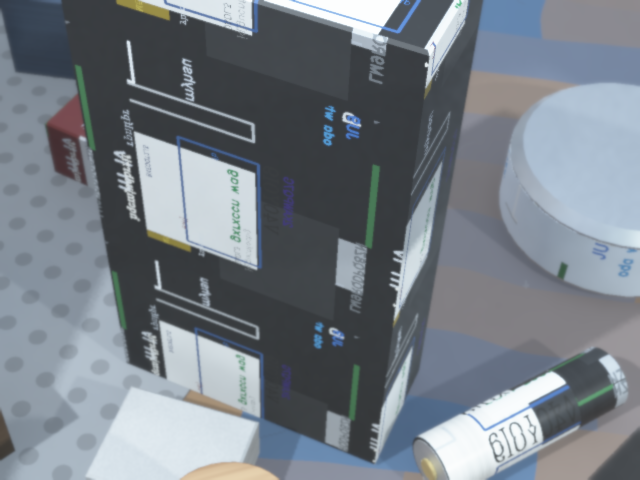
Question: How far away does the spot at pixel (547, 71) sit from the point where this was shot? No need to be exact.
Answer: 48 cm

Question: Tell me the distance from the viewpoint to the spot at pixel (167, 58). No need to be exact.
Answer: 25 cm

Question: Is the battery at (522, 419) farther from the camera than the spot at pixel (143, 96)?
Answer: Yes

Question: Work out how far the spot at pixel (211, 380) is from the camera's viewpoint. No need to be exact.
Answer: 35 cm

